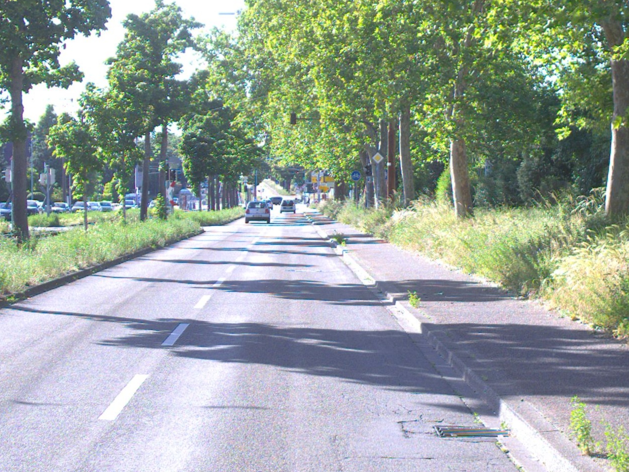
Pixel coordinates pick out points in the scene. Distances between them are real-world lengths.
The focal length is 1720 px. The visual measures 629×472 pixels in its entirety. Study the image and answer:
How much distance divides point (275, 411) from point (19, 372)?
339 centimetres

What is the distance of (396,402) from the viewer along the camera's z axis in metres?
12.9

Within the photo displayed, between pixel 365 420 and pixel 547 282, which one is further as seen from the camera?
pixel 547 282

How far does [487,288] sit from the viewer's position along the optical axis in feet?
83.5

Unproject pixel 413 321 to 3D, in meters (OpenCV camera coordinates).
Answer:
(1.19, 1.02, 20.62)

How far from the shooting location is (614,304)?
17.9 m

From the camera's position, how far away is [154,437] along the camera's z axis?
10976 millimetres

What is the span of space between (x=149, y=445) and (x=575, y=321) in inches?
354

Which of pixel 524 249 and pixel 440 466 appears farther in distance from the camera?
pixel 524 249

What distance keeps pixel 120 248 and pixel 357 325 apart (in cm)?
1892

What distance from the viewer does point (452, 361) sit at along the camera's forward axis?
1626 centimetres

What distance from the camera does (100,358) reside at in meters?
16.2

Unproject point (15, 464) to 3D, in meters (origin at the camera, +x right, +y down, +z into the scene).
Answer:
(-1.72, 1.30, 9.89)

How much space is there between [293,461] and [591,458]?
5.68 ft

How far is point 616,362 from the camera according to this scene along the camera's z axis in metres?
14.4

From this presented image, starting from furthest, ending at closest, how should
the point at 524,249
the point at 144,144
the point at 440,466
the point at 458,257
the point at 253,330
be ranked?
the point at 144,144 → the point at 458,257 → the point at 524,249 → the point at 253,330 → the point at 440,466

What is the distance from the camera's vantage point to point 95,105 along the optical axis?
4608 centimetres

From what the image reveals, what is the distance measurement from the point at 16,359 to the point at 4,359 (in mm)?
136

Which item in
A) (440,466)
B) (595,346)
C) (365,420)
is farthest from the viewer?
(595,346)

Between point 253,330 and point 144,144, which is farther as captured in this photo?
point 144,144

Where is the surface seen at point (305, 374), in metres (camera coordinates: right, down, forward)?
(-0.08, 1.18, 14.84)

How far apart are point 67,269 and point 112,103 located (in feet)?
50.0

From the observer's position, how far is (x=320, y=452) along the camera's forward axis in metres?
10.4
